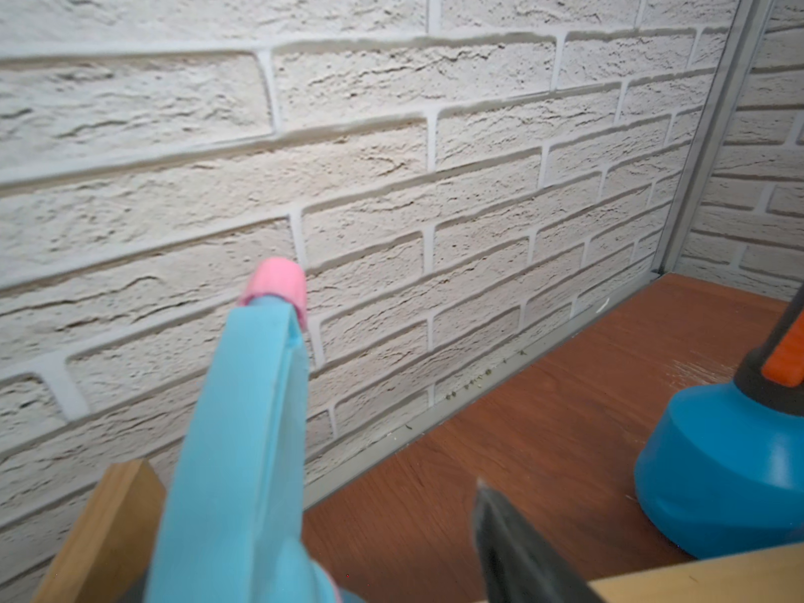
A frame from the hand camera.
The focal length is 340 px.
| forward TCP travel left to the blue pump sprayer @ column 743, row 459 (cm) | 9.1 |
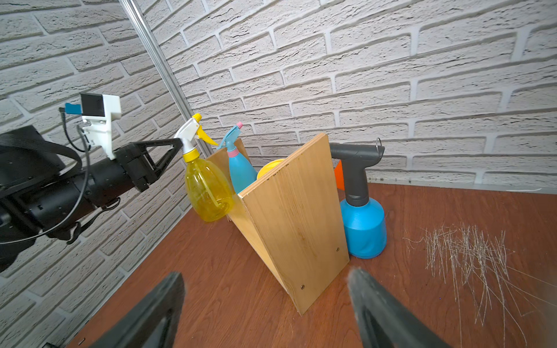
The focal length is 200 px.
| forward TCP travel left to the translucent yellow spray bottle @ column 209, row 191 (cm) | 26.5 |
